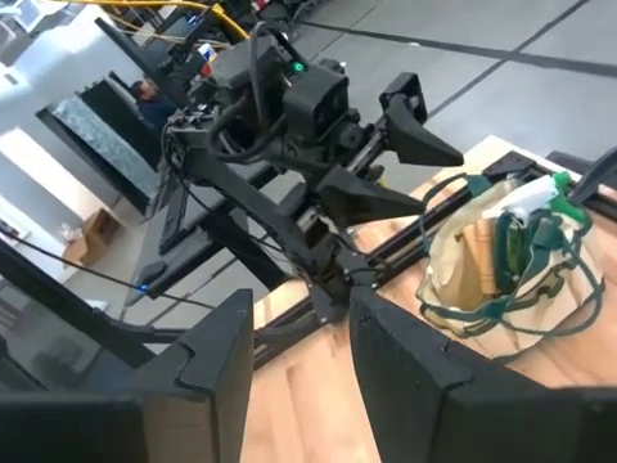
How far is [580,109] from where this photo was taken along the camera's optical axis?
2043 millimetres

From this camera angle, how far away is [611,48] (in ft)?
7.31

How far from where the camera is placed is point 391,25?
4674 millimetres

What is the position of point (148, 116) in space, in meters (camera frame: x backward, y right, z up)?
(-4.793, -1.918, 1.377)

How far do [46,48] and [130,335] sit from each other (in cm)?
540.4

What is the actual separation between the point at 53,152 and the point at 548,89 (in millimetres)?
5119

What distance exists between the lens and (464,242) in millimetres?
556

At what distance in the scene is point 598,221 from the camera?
0.60 metres

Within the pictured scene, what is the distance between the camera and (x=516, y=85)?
248.8cm

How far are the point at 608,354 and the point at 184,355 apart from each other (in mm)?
549

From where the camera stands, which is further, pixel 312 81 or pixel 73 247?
pixel 73 247

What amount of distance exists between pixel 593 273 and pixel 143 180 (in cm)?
532.7

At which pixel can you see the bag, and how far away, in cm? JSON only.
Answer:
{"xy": [505, 257], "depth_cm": 51.3}

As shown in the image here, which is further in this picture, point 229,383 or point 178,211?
point 178,211

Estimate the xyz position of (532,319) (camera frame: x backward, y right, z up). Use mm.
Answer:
(-480, 243, -97)

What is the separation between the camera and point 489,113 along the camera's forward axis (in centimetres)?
245.7

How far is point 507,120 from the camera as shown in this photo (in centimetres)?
230.6

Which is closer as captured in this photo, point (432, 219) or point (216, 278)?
point (432, 219)
